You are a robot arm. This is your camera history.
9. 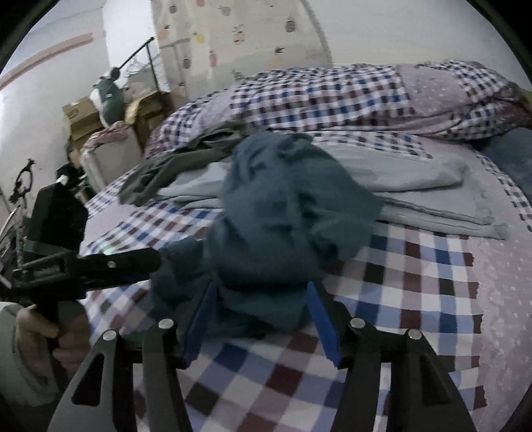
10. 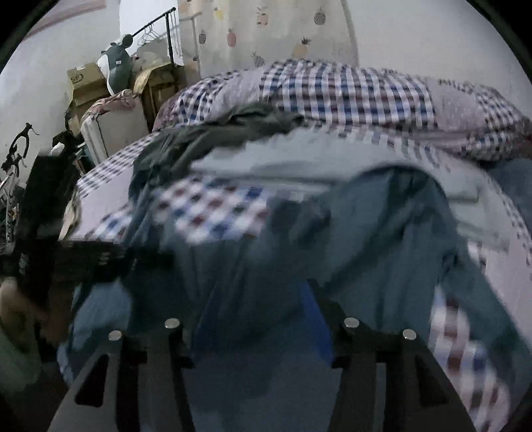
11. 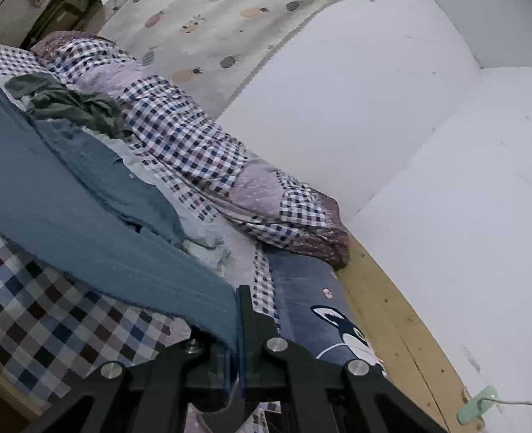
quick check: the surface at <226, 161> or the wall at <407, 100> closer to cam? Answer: The surface at <226, 161>
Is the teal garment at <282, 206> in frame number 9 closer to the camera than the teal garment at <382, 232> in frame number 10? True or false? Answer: True
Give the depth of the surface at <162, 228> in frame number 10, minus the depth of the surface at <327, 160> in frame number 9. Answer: 6.2 centimetres
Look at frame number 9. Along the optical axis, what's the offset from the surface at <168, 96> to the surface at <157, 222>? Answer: Roughly -86.1 centimetres
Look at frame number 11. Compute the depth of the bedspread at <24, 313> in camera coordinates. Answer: Roughly 21.6 centimetres
